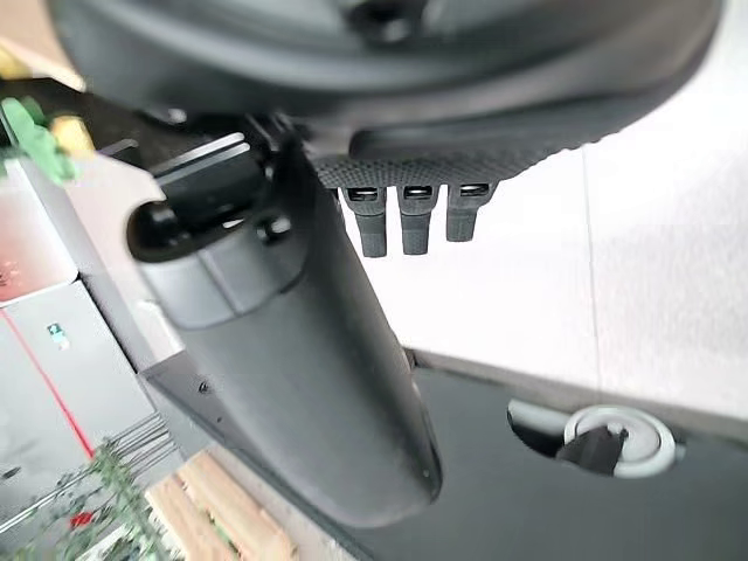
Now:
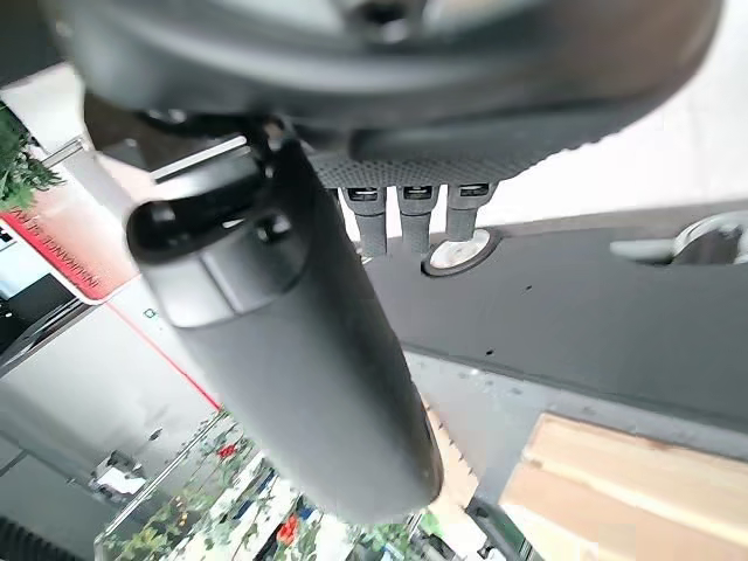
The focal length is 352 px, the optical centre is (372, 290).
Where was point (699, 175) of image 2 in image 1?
[595, 363]
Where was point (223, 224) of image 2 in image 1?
on the gripper
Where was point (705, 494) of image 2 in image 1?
out of view
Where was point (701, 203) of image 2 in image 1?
[596, 389]
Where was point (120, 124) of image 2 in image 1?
on the gripper
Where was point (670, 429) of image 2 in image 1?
out of view
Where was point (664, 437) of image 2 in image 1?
out of view
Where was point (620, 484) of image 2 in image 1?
out of view
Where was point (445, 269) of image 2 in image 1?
hidden
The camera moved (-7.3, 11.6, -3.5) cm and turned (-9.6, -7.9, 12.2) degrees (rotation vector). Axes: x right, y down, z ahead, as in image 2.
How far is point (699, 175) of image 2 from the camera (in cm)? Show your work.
Same point in image 1: (595, 363)
Lens distortion: small
Without the rotation = (595, 363) rotated by (9.6, 7.9, -12.2) degrees = (672, 249)
Disparity in y = 249 - 175 = 74 px
Pixels from centre = 249 - 290 = -41 px
Depth = (focal length * move down - pixels from centre * move ahead) / disparity = (352 * 11.6 - (-41) * (-3.5)) / 74 = (4083.2 - 143.5) / 74 = 3939.7 / 74 = 53.2 cm
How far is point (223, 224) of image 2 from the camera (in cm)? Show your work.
Same point in image 1: it moves with the camera, so can't triangulate
Estimated depth ≈ 5.1 cm
